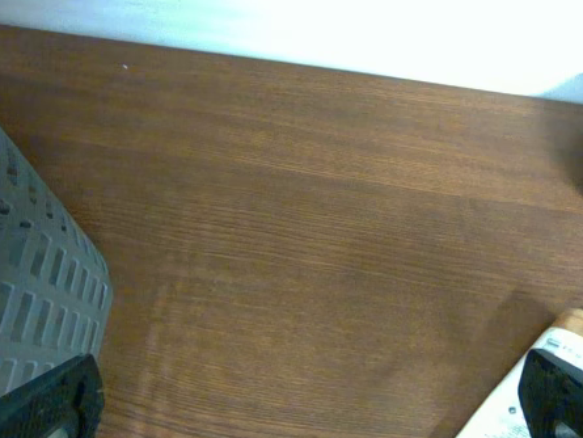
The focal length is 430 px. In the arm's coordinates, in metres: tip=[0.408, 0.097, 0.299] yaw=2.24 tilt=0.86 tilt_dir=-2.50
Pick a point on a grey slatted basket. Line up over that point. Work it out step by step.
Grey slatted basket: at (3, 287)
Where the gripper would land: (300, 399)
Gap right in the image ≈ -0.158 m
Gap up in the image ≈ 0.048 m
Image right, in the arm's axes = (cos(yaw), sin(yaw)) = (cos(2.24), sin(2.24)) = (-0.620, 0.784)
Image up, in the arm's axes = (-sin(yaw), cos(yaw)) = (-0.784, -0.620)
Move = gap right * image right + gap up * image up = -0.158 * (-0.620, 0.784) + 0.048 * (-0.784, -0.620) = (0.060, -0.154) m
Target = tip + move = (0.408, 0.097) + (0.060, -0.154) = (0.468, -0.057) m
Length of the move = sqrt(0.060^2 + (-0.154)^2) = 0.165 m
Lined up before the move (within 0.02 m)? 0.165 >= 0.02, so no
